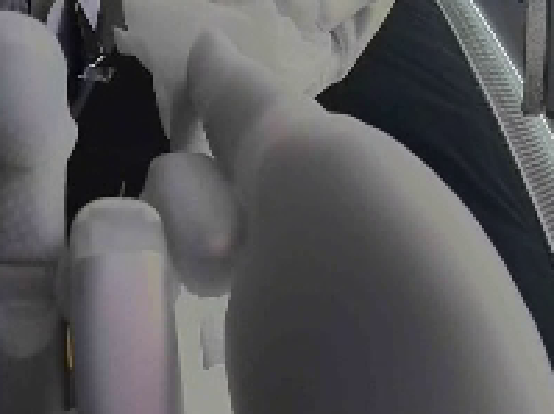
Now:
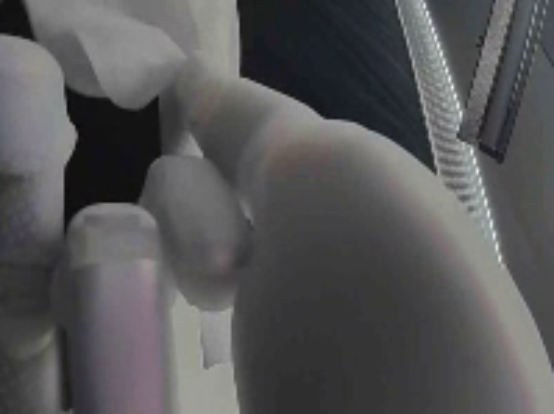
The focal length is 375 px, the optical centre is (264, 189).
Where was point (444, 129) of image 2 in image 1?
[508, 104]
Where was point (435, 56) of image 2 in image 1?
[481, 29]
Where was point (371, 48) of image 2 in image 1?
[418, 44]
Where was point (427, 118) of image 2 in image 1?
[488, 96]
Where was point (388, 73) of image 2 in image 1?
[440, 62]
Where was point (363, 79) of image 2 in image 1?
[417, 78]
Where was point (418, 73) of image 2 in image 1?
[469, 51]
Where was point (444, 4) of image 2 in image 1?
out of view
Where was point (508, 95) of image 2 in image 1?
out of view
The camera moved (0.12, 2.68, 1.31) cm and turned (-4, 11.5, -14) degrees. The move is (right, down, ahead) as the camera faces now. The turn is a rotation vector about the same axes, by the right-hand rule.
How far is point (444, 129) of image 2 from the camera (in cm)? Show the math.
Match in image 1: (508, 104)
Lens distortion: too large to triangulate
Depth: about 163.2 cm
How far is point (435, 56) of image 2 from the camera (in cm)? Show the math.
Match in image 1: (481, 29)
Lens distortion: too large to triangulate
Depth: about 180.5 cm
